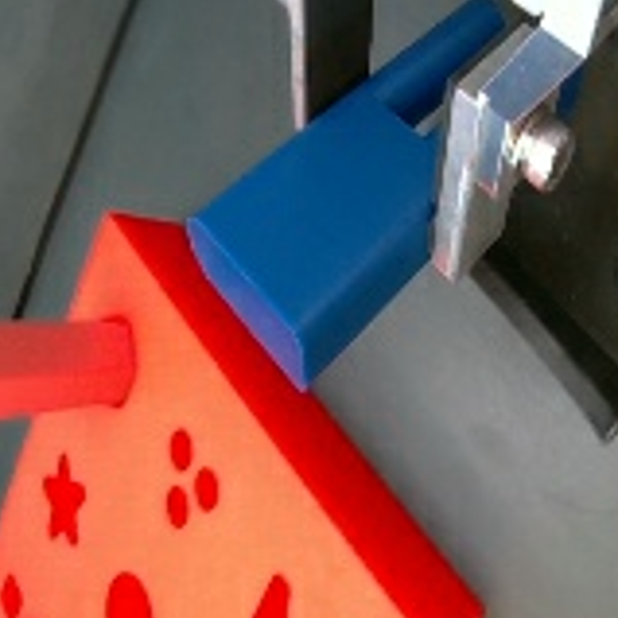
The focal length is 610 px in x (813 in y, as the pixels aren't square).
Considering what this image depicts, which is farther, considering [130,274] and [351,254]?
[130,274]

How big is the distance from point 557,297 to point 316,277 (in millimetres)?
140

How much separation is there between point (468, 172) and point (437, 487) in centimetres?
17.0

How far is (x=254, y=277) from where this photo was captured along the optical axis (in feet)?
0.42

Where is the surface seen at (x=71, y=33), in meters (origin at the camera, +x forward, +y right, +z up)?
(0.382, -0.146, 0.128)

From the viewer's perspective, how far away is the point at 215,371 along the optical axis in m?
0.28

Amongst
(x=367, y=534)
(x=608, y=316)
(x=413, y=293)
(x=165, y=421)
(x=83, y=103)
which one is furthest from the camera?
(x=83, y=103)

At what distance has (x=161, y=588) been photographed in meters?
0.29

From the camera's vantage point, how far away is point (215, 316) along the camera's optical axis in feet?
1.00

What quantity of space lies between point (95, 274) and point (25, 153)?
12.5cm

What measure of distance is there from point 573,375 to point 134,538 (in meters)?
0.22

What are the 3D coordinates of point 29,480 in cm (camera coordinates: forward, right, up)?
(35.9, -15.9, -7.3)

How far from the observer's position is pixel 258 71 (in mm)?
328

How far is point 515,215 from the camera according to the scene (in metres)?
0.24

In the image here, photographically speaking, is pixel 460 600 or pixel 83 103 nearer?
pixel 460 600

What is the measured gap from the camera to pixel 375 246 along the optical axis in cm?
13.0

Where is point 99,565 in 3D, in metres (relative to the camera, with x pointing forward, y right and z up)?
(0.322, -0.107, -0.099)

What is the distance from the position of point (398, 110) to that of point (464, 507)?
14.9cm

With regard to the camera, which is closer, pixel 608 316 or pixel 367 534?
pixel 608 316

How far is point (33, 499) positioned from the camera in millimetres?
357

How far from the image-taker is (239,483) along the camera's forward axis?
0.27m

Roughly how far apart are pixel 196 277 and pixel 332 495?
0.12 meters

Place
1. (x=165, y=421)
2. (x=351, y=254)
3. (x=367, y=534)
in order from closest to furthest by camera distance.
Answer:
1. (x=351, y=254)
2. (x=367, y=534)
3. (x=165, y=421)
